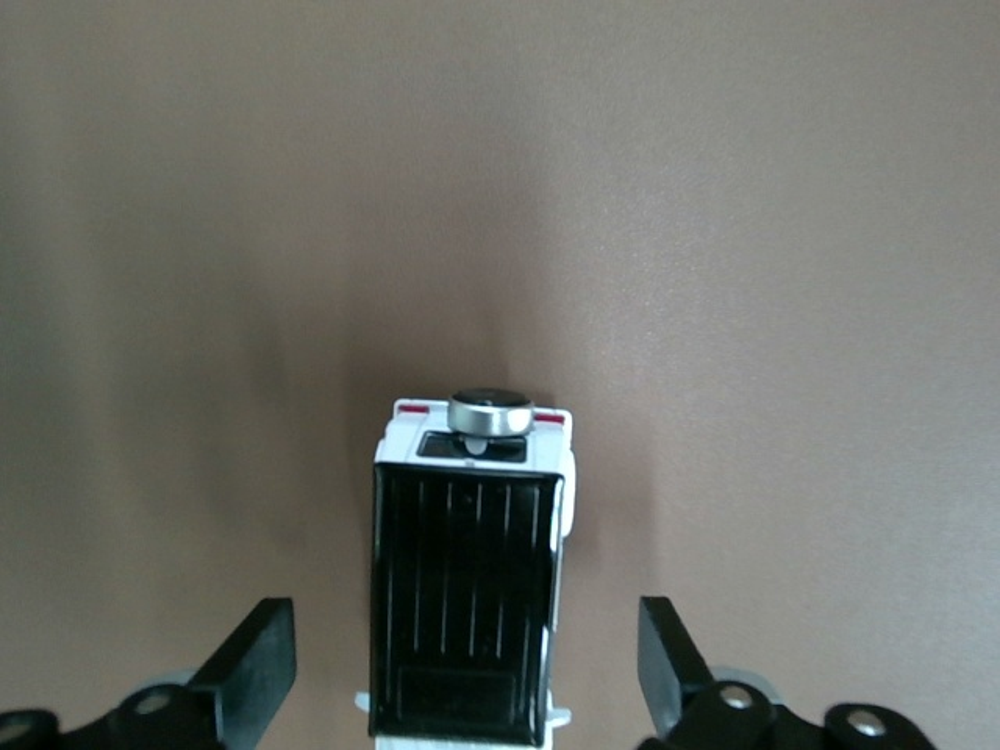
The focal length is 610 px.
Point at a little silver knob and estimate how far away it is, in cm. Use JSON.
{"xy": [491, 413], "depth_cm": 14.0}
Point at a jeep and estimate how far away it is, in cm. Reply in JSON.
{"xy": [469, 586], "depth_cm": 13.3}
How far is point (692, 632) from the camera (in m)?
0.189
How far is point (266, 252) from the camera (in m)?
0.171
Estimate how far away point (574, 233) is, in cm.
16.8
